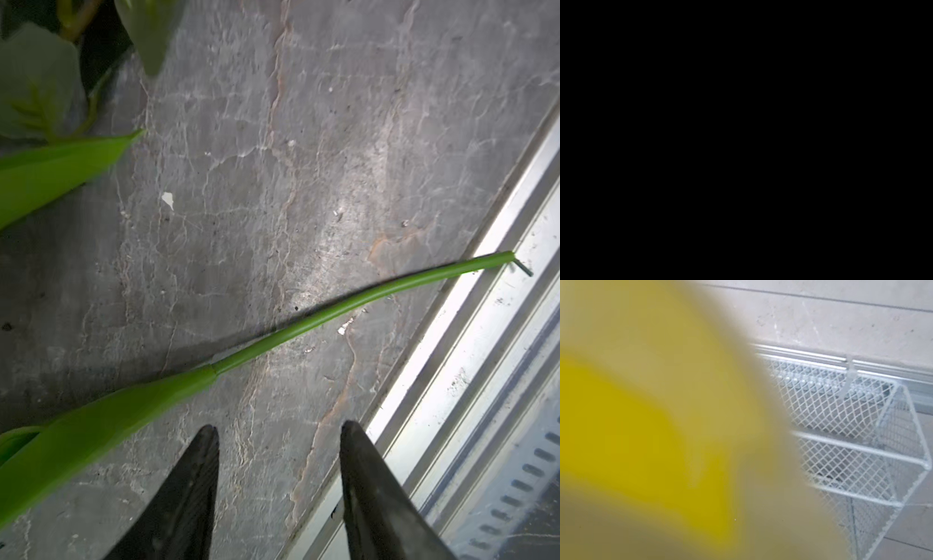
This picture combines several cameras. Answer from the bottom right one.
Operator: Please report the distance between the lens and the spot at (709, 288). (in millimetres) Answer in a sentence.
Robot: In this image, the depth of the spot at (709, 288) is roughly 400 millimetres.
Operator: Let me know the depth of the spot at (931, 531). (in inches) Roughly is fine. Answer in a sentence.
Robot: The spot at (931, 531) is at a depth of 21 inches.
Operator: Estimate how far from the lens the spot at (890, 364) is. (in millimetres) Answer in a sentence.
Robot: The distance between the lens and the spot at (890, 364) is 435 millimetres.
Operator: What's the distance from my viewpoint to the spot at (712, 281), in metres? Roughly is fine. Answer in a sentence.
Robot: The estimated depth of the spot at (712, 281) from the camera is 0.40 metres.
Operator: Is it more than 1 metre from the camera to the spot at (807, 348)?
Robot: nope
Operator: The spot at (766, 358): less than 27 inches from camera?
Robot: yep
